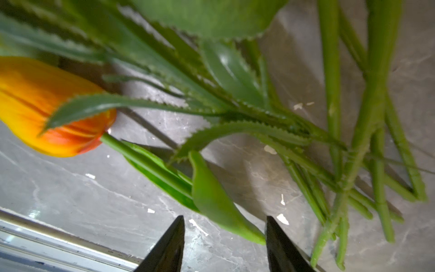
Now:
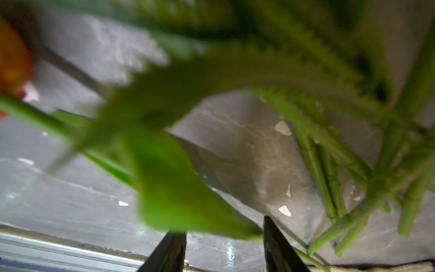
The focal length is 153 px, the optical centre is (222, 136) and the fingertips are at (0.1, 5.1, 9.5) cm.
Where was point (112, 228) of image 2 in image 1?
[139, 234]
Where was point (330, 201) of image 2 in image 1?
[318, 208]
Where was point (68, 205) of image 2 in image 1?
[110, 211]
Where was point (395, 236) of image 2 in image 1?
[393, 249]
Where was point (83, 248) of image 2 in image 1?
[112, 255]
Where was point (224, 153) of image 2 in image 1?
[229, 168]
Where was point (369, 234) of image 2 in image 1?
[367, 246]
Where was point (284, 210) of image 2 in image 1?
[281, 218]
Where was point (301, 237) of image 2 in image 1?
[302, 248]
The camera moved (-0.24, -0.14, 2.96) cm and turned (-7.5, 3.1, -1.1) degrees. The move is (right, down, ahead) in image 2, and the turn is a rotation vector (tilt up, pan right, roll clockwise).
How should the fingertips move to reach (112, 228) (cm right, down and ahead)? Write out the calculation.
In image 1: (139, 234)
Lens distortion: small
Corrected for the turn = (139, 234) rotated by (7.5, -3.1, 1.1) degrees = (133, 209)
Parallax in x = 133 - 112 = 21 px
Pixels from centre = 133 - 222 = -89 px
Depth = (focal length × move right - pixels from centre × move ahead) / parallax = (153 × (-0.24) - (-89) × 2.96) / 21 = (-36.72 - (-263.44)) / 21 = 226.72 / 21 = 10.8 cm
Right of the camera ≈ -7.8 cm
Down from the camera ≈ 6.0 cm
Offset = (right, down, depth) - fingertips = (-7.8, 6.0, 10.8) - (0.1, 5.1, 9.5) = (-7.9, 0.9, 1.3) cm
Would closing now pinch that exact spot? no
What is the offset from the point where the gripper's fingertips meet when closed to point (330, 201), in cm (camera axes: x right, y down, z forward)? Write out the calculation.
In image 1: (318, 208)
Lens distortion: small
Corrected for the turn = (318, 208) rotated by (7.5, -3.1, 1.1) degrees = (301, 185)
Parallax in x = 301 - 330 = -29 px
Pixels from centre = 301 - 222 = 79 px
Depth = (focal length × move right - pixels from centre × move ahead) / parallax = (153 × (-0.24) - 79 × 2.96) / (-29) = (-36.72 - 233.84) / (-29) = -270.56 / (-29) = 9.3 cm
Right of the camera ≈ 6.6 cm
Down from the camera ≈ 3.7 cm
Offset = (right, down, depth) - fingertips = (6.6, 3.7, 9.3) - (0.1, 5.1, 9.5) = (6.5, -1.4, -0.2) cm
Would closing now pinch that exact spot? no
